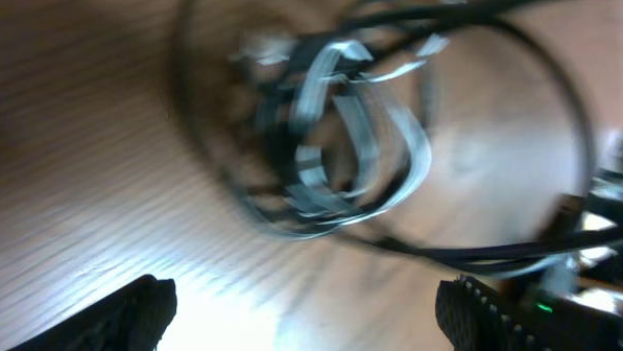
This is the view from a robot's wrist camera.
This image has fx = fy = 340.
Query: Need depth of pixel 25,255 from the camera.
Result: 13.2 centimetres
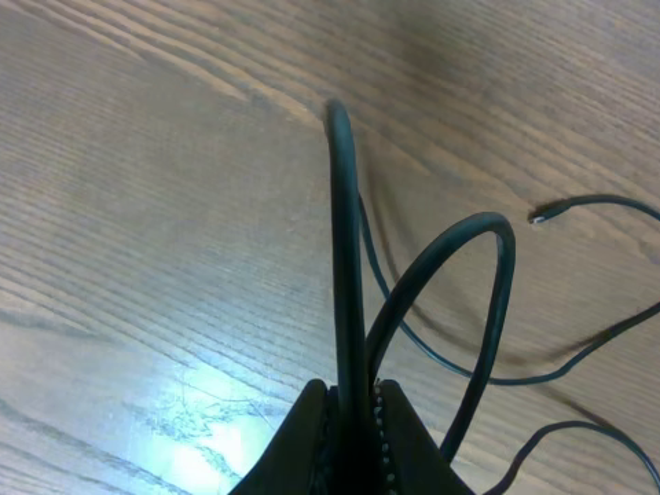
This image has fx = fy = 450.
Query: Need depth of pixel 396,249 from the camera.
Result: 30.9 centimetres
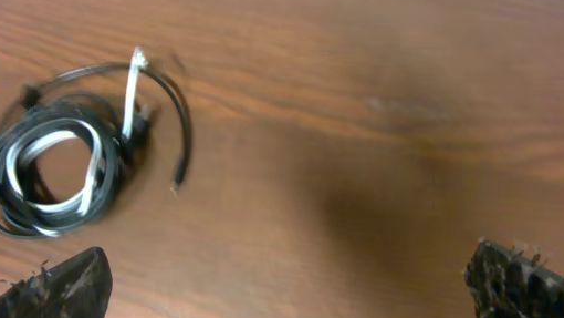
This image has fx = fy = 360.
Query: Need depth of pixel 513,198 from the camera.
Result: 30.4 centimetres
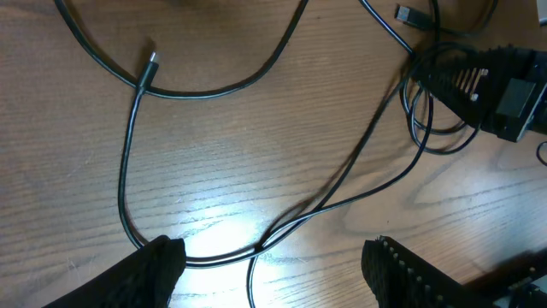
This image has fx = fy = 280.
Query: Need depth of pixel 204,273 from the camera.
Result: 25.7 centimetres
